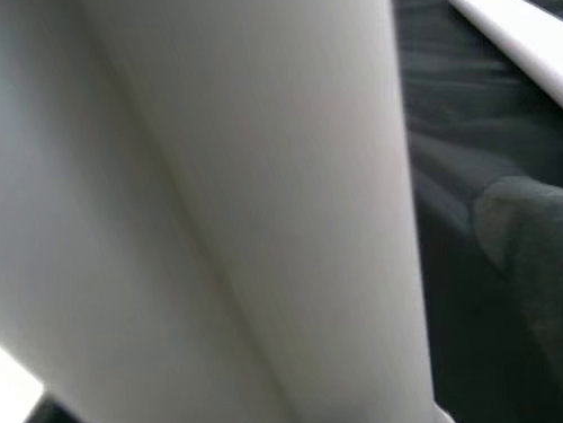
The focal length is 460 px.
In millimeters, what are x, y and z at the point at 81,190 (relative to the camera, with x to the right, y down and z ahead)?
(-24, -3, 57)

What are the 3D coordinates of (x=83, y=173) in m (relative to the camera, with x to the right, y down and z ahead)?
(-0.024, -0.005, 0.056)

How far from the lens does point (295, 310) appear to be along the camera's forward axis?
0.06 m

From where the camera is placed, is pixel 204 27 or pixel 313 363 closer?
pixel 204 27

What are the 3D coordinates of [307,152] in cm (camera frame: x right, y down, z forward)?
(0.3, -0.7, 5.4)

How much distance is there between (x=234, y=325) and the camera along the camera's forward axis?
6.6 cm

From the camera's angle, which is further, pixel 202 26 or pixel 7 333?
pixel 7 333

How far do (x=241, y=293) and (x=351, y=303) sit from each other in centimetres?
1.5

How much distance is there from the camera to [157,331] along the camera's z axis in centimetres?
6.6

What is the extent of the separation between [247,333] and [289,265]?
1.3 centimetres

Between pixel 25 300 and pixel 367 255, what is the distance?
0.05m

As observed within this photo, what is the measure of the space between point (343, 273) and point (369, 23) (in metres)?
0.03

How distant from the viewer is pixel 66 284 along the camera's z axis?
2.50 inches

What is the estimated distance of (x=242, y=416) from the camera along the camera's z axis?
0.08 metres

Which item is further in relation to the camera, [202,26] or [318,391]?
[318,391]

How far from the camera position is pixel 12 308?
0.217 ft

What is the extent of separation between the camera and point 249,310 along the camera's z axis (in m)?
0.06

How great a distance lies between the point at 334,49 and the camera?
0.05 meters

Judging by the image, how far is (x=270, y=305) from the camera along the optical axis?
0.06m

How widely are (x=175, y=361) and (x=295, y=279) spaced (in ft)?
0.08
